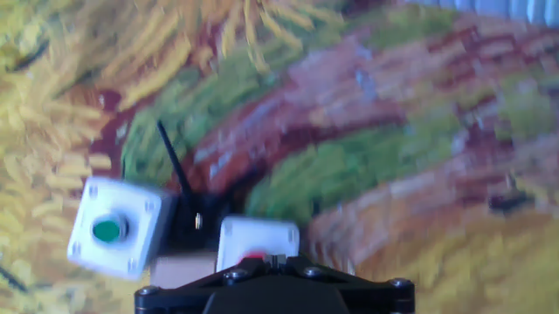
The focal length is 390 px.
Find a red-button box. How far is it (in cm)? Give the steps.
Pixel: (258, 240)
Edge pixels: (218, 243), (299, 243)
Apparent size = 299 − 218 = 81 px
True size ≈ 7.2 cm
Depth = focal length × true size ÷ apparent size = 390 × 7.2 ÷ 81 = 34.7 cm
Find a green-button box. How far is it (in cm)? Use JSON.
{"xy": [114, 228], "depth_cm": 34.1}
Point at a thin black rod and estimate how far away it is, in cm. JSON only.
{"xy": [170, 153], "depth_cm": 42.3}
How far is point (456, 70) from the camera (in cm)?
42.8
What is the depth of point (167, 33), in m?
0.432
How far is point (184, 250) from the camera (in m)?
0.402
